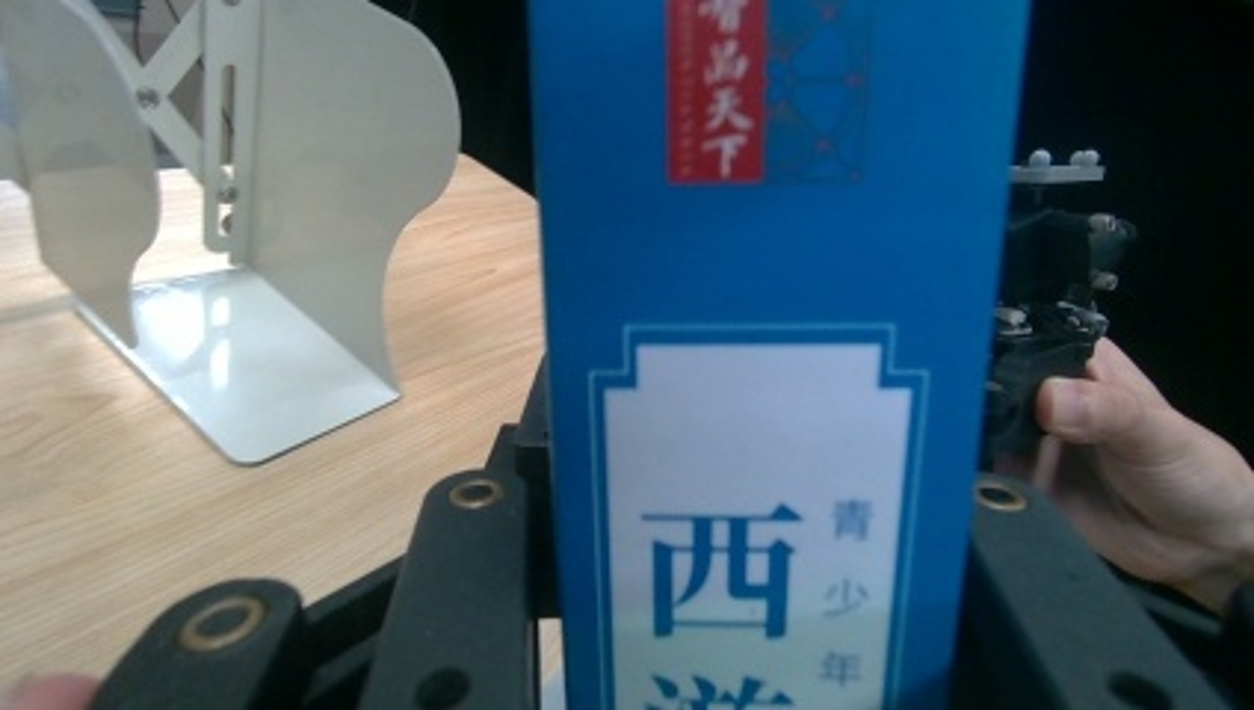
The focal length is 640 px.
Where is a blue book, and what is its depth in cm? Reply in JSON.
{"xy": [776, 134], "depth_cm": 4.9}
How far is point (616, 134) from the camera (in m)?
0.05
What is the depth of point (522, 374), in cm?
38.9
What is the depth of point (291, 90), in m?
0.31
